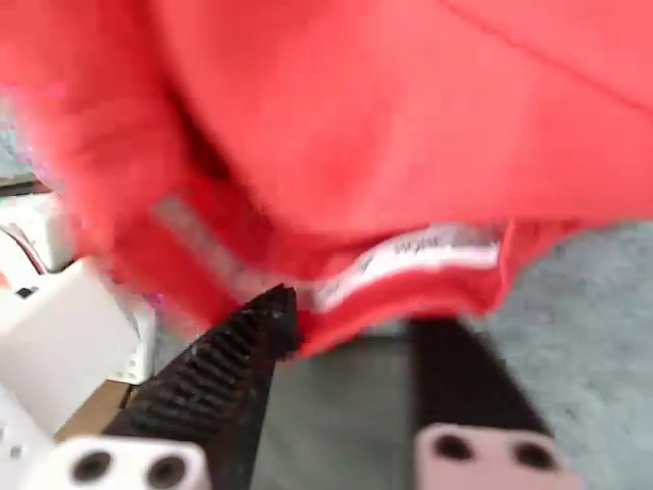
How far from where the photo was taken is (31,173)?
0.608ft

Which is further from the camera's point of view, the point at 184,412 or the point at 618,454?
the point at 618,454

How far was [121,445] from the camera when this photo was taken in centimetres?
7.6

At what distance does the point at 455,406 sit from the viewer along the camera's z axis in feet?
0.278

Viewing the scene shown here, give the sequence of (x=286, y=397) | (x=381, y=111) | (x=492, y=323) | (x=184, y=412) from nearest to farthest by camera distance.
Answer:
(x=184, y=412), (x=381, y=111), (x=492, y=323), (x=286, y=397)

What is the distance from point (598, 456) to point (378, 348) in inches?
3.47

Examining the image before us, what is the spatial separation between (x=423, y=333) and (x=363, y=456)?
0.394 feet

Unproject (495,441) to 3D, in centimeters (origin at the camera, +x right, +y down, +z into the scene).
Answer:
(2.9, 3.3, 7.6)

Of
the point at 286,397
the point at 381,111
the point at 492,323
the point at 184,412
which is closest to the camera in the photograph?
the point at 184,412

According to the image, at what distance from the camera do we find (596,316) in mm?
137

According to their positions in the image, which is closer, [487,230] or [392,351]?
[487,230]

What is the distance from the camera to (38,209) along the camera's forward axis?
0.188 m

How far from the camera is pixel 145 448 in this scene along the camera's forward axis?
7.5 cm

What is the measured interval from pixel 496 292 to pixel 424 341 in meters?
0.024

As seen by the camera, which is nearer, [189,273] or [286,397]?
[189,273]

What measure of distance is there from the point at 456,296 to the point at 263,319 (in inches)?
1.83

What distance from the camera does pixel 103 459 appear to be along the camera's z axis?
7.5 cm

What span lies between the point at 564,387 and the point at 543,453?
0.306ft

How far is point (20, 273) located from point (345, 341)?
0.145 metres

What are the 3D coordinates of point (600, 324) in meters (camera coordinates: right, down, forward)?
(0.082, 0.025, 0.137)

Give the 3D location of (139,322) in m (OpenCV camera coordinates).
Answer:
(-0.083, 0.038, 0.213)

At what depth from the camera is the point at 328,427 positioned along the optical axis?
201mm

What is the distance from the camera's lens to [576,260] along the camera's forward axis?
0.129 metres
